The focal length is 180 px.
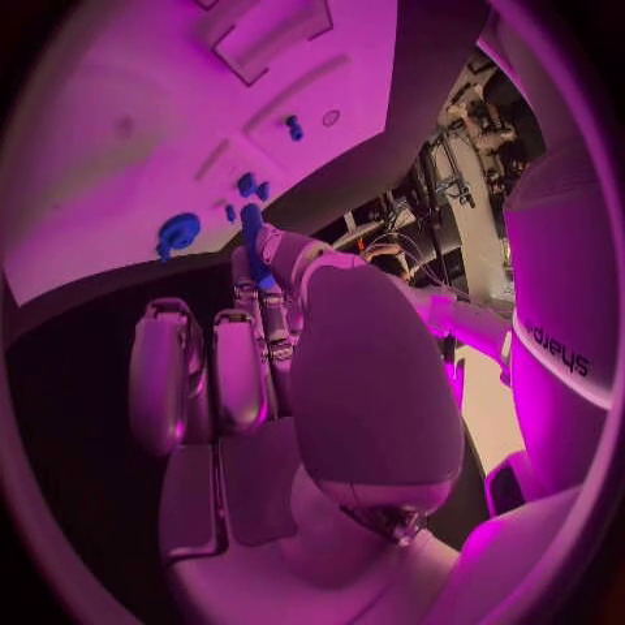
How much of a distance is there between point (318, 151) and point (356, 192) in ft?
0.981

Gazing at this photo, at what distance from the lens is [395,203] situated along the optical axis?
1.121m

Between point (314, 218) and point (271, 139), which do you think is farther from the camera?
point (314, 218)

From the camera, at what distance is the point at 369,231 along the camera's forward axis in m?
1.512

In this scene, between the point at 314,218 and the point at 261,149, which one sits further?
the point at 314,218

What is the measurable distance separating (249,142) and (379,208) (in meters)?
1.504

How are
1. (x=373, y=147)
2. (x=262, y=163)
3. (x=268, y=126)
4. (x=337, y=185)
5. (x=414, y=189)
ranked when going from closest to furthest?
(x=268, y=126)
(x=262, y=163)
(x=373, y=147)
(x=337, y=185)
(x=414, y=189)

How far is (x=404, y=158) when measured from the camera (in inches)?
13.66

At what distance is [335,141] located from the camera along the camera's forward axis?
204 millimetres

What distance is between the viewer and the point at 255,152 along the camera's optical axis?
16.2 cm

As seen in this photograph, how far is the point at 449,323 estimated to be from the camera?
41.2cm

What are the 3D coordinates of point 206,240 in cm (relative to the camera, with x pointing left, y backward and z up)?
(19.4, -29.0, 10.8)

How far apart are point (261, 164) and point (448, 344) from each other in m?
0.683

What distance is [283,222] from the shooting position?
433 millimetres

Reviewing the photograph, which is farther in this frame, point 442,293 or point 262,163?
point 442,293

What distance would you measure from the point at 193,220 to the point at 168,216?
0.118ft

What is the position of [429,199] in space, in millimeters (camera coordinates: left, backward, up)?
(-456, -523, 339)

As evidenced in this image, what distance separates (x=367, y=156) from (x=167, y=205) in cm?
34.8

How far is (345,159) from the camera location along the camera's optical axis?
26.9cm

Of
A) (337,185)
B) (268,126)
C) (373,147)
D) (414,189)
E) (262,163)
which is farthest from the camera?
(414,189)

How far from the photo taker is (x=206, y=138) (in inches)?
4.40

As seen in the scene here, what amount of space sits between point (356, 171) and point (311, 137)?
20.2cm

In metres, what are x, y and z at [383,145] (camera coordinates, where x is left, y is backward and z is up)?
(-0.143, -0.261, 0.255)
